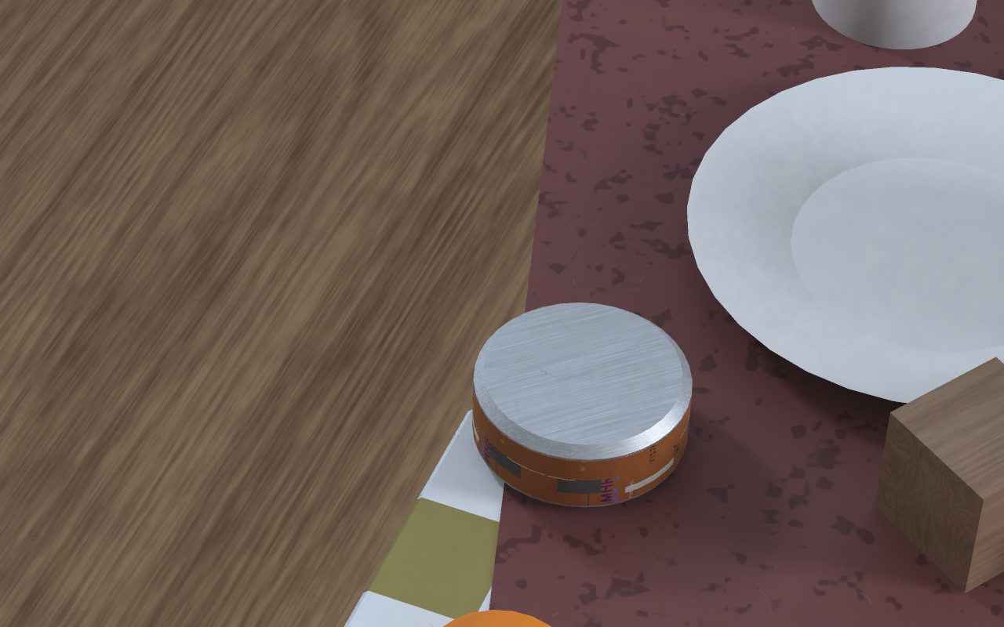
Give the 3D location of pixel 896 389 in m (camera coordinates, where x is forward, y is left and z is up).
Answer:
(1.203, -0.156, -0.030)

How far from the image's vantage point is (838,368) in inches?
47.66

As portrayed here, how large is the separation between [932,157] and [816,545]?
229mm

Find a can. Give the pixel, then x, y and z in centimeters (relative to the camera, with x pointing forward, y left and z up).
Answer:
[581,404], at (116.6, -3.0, -3.5)

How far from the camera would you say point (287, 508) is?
2.307 m

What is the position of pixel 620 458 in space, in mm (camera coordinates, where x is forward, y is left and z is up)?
(1154, -45, -55)

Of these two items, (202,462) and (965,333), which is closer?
(965,333)

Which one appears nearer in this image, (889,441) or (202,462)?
(889,441)

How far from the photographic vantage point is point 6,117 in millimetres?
2619

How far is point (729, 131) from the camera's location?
1308 millimetres

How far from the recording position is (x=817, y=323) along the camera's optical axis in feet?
4.064

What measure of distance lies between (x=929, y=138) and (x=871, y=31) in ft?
0.244

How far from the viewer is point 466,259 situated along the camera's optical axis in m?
2.506

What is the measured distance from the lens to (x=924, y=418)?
44.91 inches

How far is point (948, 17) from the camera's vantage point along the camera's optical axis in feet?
4.504

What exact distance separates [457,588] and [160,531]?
116.8 cm

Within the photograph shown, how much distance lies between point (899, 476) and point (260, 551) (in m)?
1.174

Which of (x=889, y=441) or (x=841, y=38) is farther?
(x=841, y=38)
